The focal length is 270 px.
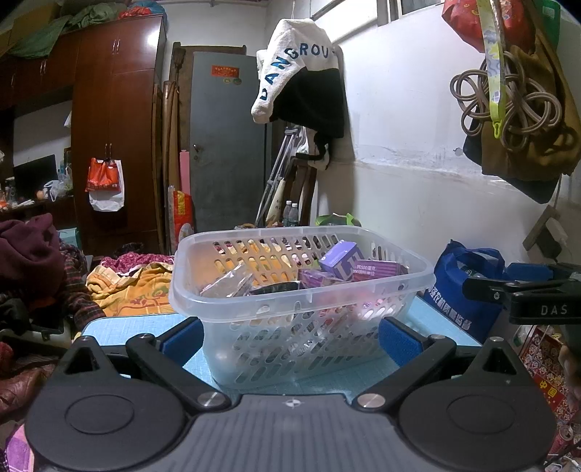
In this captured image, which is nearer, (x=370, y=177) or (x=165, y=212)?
(x=370, y=177)

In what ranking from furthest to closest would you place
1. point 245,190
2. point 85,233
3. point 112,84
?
point 245,190, point 85,233, point 112,84

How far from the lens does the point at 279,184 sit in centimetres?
190.3

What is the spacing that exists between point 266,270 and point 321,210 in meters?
1.318

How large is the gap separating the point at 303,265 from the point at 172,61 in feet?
9.521

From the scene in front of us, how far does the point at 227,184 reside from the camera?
262.1 cm

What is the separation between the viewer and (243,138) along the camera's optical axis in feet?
8.251

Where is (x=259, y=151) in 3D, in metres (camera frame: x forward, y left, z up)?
(2.631, 0.329, 1.097)

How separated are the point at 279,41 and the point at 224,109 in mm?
1531

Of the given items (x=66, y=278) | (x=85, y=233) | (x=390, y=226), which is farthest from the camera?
(x=85, y=233)

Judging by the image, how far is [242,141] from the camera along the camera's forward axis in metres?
2.522

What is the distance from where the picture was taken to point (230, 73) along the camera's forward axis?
85.84 inches

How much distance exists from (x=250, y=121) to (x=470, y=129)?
94.95 inches

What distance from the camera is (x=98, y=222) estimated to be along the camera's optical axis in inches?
76.54

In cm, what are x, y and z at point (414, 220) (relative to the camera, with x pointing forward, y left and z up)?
(95.9, -47.3, 14.4)

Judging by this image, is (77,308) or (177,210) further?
(177,210)

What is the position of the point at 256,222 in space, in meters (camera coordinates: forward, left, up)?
(2.004, 0.255, 0.264)

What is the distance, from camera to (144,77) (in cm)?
165.9

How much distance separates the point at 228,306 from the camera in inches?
8.27

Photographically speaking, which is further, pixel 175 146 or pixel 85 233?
pixel 175 146

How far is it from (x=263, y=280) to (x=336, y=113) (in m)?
1.157

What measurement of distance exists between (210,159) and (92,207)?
123.0 centimetres

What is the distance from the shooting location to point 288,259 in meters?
0.421
